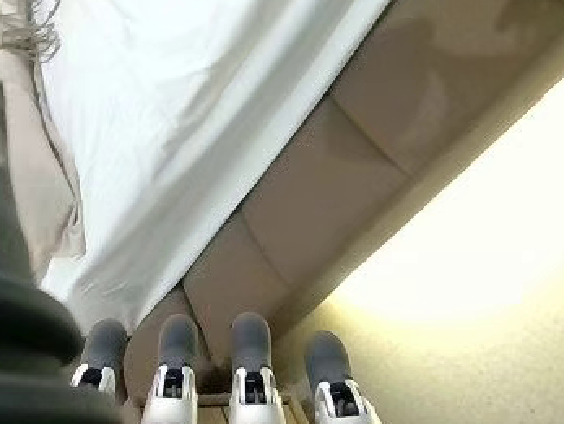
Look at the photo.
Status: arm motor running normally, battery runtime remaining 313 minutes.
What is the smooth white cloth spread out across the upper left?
A white sheet

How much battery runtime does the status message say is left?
The status message says 313 minutes of battery runtime are left.

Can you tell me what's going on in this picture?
A robot hand with grey-tipped fingers is above the edge of a brown upholstered piece of furniture with white fabric on it, next to a brightly lit pale floor.

For pixel <381, 379> and pixel <215, 67>, how much farther from the camera is the first (cm)?
11.5 cm

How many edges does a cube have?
Twelve edges

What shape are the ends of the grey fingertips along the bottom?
Rounded

Depth reading at the sheet at <212, 51> (cm)?
62.8 cm

